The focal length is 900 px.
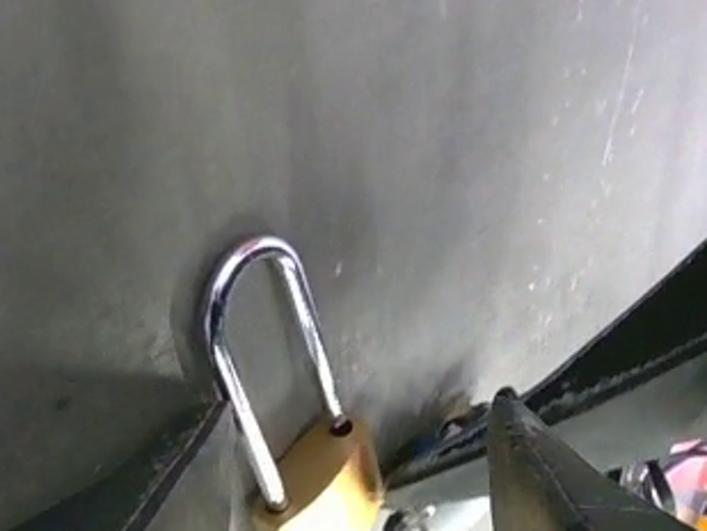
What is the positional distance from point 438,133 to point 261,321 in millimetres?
60

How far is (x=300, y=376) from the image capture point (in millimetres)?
172

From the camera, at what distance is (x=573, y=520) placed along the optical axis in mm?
92

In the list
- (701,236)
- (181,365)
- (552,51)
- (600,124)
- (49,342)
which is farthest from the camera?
(701,236)

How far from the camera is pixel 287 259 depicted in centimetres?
15.5

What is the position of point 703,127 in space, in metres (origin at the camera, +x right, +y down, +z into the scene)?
(0.155, -0.061, 0.397)

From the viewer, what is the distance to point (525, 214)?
0.810ft

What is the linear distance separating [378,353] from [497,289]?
0.06 meters

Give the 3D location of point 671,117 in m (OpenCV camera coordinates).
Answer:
(0.122, -0.056, 0.346)

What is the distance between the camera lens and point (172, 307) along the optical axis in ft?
0.44

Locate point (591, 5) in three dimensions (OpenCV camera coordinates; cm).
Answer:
(6.3, -6.9, 24.0)

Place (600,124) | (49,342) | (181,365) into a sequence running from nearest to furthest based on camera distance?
1. (49,342)
2. (181,365)
3. (600,124)

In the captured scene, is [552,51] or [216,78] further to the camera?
[552,51]

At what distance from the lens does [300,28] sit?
14.1 centimetres

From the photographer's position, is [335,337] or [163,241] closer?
[163,241]

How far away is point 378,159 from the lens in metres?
0.17

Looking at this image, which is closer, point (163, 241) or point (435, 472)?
point (163, 241)

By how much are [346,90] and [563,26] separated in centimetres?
9.4

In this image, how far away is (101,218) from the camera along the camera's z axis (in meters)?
0.12

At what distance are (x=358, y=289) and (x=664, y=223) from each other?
0.25 m

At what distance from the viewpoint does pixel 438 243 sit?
0.675 ft

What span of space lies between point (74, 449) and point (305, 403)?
59mm

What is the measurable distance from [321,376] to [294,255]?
29mm
